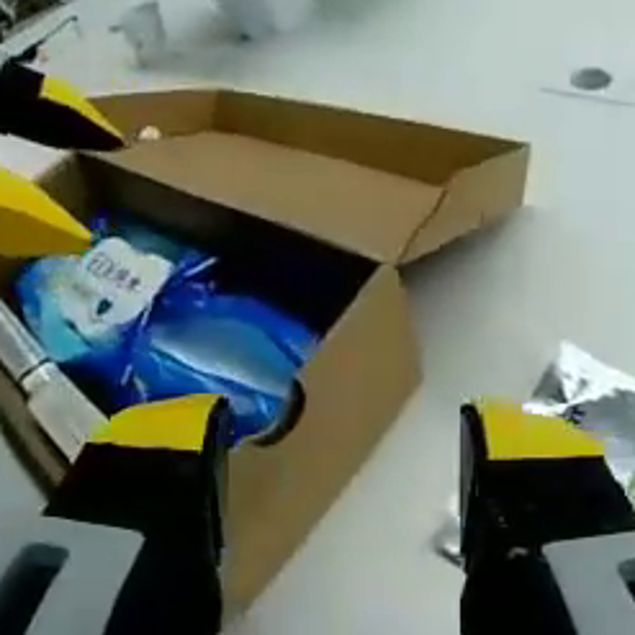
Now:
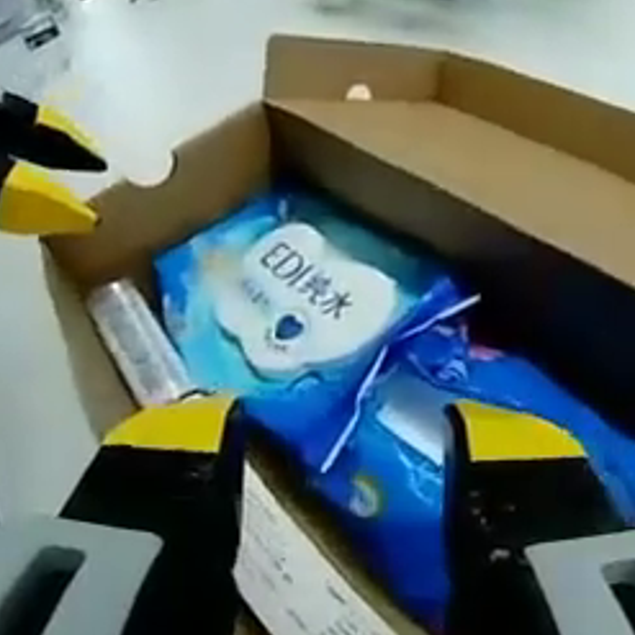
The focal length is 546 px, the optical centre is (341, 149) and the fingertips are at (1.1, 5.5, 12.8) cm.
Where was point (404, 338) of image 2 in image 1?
[163, 292]
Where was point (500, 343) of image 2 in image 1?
[236, 290]
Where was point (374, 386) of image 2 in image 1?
[146, 326]
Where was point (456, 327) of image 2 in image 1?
[206, 283]
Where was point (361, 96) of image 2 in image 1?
[151, 135]
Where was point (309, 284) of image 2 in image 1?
[117, 275]
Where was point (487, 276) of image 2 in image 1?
[223, 246]
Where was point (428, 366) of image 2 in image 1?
[181, 307]
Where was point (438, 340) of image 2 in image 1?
[192, 292]
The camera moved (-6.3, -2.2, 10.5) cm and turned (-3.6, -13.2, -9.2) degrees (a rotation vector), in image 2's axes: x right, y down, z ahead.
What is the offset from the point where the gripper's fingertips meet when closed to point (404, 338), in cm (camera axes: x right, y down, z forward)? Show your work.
In image 1: (163, 292)
Lens distortion: too large to triangulate
Estimated depth ≈ 19.3 cm
Right of the camera ≈ 2.3 cm
Down from the camera ≈ 7.0 cm
From the fingertips = (right, down, depth) - fingertips = (2.3, 7.0, 19.3) - (1.1, 5.5, 12.8) = (1.2, 1.5, 6.5) cm
Is that point where the fingertips would close? no
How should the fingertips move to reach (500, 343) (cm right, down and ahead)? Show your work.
In image 1: (236, 290)
Lens distortion: too large to triangulate
Estimated depth ≈ 19.8 cm
Right of the camera ≈ 6.2 cm
Down from the camera ≈ 7.6 cm
From the fingertips = (right, down, depth) - fingertips = (6.2, 7.6, 19.8) - (1.1, 5.5, 12.8) = (5.1, 2.1, 7.0) cm
Is that point where the fingertips would close? no
